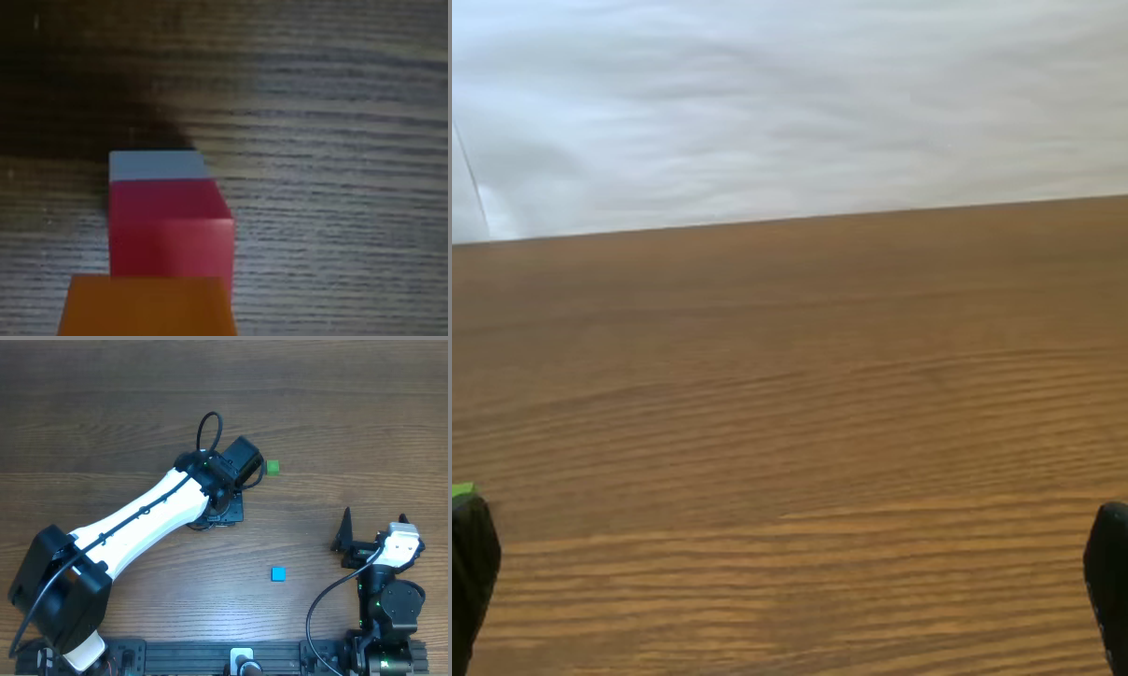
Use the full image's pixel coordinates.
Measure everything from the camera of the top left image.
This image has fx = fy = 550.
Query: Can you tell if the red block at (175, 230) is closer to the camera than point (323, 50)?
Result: Yes.
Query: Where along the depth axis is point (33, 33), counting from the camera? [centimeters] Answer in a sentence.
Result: The camera is separated from point (33, 33) by 14.2 cm.
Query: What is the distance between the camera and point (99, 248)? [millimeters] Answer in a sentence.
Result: The range from the camera to point (99, 248) is 164 mm.
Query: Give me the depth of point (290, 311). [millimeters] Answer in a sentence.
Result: In camera coordinates, point (290, 311) has a depth of 183 mm.
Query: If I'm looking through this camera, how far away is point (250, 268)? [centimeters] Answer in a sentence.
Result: From the viewpoint of this photo, point (250, 268) is 17.6 cm away.
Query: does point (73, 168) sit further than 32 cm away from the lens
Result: No.
